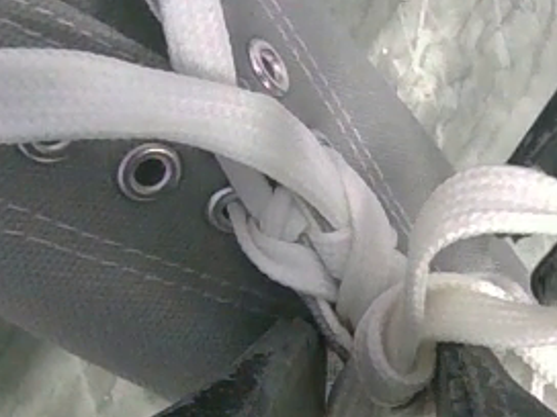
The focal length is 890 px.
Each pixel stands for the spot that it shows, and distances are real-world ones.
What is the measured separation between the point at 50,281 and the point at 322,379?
4.5 cm

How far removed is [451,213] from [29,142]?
55 millimetres

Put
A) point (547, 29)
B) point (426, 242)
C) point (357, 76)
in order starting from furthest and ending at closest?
point (547, 29), point (357, 76), point (426, 242)

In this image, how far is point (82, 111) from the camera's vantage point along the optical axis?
108mm

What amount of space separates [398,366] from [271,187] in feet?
0.108

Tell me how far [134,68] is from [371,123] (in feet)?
0.178

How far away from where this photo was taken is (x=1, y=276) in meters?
0.126

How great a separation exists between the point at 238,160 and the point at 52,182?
25 millimetres

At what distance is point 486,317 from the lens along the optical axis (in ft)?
0.398

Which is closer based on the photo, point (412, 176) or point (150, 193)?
point (150, 193)

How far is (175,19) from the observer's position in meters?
0.119

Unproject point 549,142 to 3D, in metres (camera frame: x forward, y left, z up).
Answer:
(0.157, -0.050, 0.012)

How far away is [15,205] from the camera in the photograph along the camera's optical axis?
0.123m

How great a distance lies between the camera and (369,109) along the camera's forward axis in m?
0.155

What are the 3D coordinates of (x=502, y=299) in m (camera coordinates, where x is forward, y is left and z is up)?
(0.123, -0.032, -0.013)

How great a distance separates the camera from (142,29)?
126mm

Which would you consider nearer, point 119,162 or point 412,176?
point 119,162

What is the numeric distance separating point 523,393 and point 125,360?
0.063m

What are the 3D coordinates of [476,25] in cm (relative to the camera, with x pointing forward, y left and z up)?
(24.3, -5.6, 5.1)

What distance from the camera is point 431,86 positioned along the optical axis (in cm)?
23.2

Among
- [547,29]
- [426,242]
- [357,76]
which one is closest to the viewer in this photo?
[426,242]

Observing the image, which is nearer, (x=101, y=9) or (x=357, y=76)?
(x=101, y=9)

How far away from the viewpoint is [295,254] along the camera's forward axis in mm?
130
